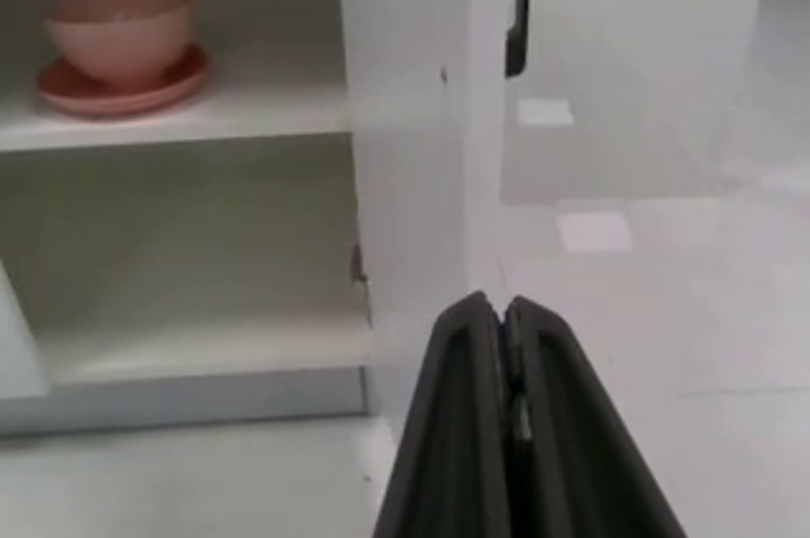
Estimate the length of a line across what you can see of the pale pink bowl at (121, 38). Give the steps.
Real span ≈ 12.6 cm
Opposite edges: (52, 38), (191, 38)
Span in pixels = 191 − 52 = 139 px
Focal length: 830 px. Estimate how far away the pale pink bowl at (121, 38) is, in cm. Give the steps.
Depth = focal length × real span / span in pixels = 830 × 12.6 / 139 = 75.2 cm
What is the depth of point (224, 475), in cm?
95.2
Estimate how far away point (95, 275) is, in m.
1.04
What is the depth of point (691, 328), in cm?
112.0
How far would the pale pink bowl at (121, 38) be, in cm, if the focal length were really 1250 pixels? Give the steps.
Depth = focal length × real span / span in pixels = 1250 × 12.6 / 139 = 113.3 cm
